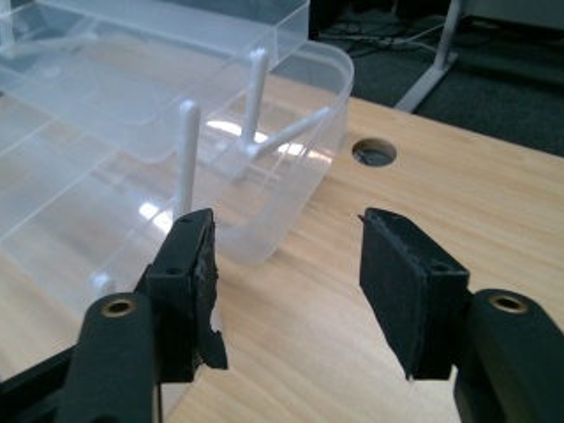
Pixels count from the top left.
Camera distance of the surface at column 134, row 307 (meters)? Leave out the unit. 0.067
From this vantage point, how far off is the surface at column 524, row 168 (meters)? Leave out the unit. 0.423
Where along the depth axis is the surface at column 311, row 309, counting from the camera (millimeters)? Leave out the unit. 326
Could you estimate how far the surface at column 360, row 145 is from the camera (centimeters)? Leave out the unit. 46.6
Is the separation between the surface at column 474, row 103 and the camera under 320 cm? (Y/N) Y
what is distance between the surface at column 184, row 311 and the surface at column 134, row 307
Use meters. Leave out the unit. 0.010
